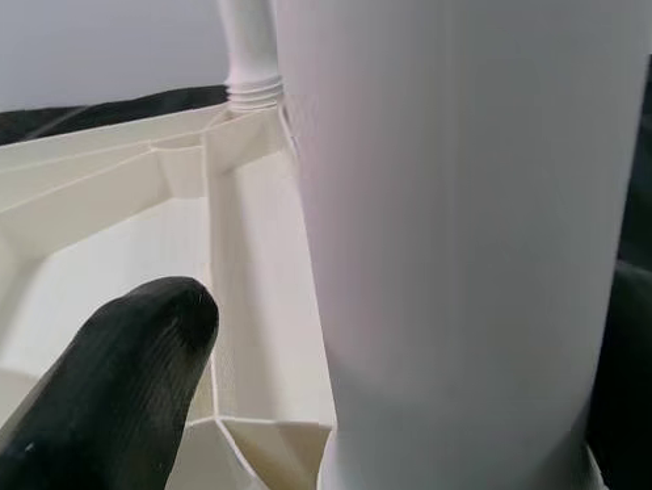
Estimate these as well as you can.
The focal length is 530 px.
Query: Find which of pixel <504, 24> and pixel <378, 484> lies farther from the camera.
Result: That would be pixel <378, 484>.
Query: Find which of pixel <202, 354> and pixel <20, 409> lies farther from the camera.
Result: That would be pixel <202, 354>.
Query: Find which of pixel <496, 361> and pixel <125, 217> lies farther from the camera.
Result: That would be pixel <125, 217>.
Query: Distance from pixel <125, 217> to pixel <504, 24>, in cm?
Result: They're about 33.6 centimetres apart.
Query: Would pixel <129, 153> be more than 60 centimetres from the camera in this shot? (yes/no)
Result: no
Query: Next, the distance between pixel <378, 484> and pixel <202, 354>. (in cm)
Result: Estimated: 3.6 centimetres.
